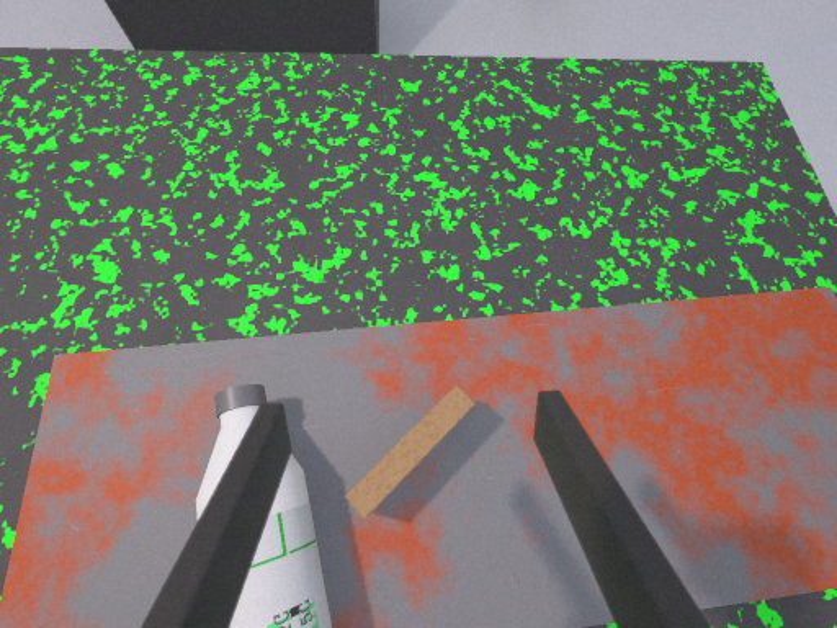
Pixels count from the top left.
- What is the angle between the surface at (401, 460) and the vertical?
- 90°
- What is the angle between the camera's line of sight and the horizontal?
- 69°
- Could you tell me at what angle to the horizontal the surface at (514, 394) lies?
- 0°
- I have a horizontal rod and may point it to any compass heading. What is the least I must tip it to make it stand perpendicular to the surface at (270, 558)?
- 65°
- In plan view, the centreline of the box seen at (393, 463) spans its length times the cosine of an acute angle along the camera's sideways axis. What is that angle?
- 44°
